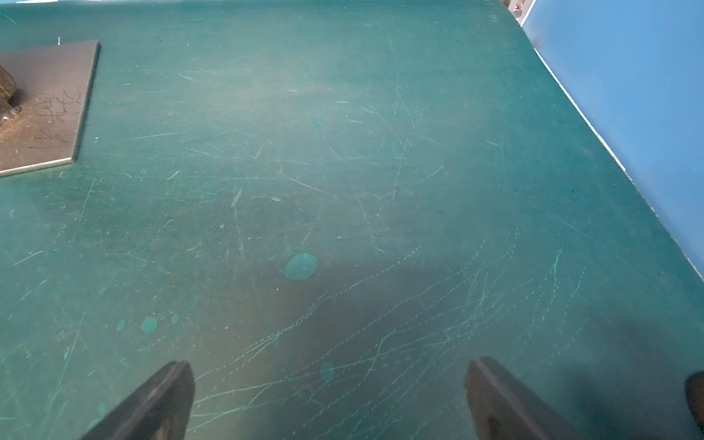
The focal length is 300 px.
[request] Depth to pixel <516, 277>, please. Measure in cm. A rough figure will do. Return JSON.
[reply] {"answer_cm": 19}
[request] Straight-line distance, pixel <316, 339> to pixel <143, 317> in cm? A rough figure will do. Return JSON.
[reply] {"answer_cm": 10}
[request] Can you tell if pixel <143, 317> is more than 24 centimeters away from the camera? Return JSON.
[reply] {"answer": false}
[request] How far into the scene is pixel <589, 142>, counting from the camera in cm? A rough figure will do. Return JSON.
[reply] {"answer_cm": 26}
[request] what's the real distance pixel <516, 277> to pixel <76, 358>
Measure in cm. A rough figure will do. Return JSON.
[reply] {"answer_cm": 25}
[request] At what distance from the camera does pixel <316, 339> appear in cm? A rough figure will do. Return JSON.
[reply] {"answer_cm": 16}
